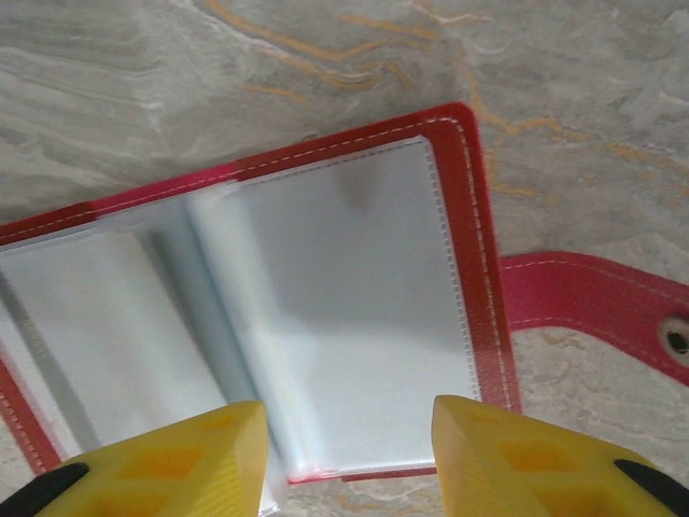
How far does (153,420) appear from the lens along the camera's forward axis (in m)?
0.13

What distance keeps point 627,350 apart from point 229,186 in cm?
11.7

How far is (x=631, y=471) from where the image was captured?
0.06 m

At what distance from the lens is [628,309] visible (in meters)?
0.11

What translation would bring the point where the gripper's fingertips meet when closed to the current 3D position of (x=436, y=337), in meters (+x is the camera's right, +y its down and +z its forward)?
(0.025, -0.013, 0.026)

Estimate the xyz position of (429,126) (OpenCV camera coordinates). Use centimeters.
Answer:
(2.0, -3.2, 10.1)

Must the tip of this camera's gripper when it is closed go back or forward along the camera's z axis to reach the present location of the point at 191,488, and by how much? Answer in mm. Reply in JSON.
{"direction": "back", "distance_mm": 35}

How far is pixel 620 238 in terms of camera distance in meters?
0.11

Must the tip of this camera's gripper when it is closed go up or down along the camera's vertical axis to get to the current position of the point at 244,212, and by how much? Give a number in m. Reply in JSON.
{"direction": "up", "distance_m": 0.048}

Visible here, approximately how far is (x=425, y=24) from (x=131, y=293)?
0.343ft

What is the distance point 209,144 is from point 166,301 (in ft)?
0.15

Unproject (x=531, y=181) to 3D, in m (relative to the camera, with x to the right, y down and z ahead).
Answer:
(0.046, -0.019, 0.103)

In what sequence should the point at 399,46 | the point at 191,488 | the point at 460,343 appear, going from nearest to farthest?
1. the point at 191,488
2. the point at 399,46
3. the point at 460,343

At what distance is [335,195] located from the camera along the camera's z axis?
0.357 feet

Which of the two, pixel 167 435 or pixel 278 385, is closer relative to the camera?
pixel 167 435

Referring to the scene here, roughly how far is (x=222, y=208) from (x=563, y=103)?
8.8 cm

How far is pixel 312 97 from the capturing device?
102mm

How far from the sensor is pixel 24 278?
0.12 m

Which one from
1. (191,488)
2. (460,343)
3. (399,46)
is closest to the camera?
(191,488)

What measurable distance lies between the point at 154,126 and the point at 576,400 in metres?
0.14

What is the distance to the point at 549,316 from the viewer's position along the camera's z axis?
11.4cm

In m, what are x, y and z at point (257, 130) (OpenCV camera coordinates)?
(-0.022, -0.032, 0.105)

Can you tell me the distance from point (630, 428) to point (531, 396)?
0.03 m

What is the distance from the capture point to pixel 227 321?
124 mm

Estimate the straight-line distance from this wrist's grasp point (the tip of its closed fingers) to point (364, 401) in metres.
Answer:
0.04

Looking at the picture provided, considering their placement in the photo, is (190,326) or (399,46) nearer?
(399,46)
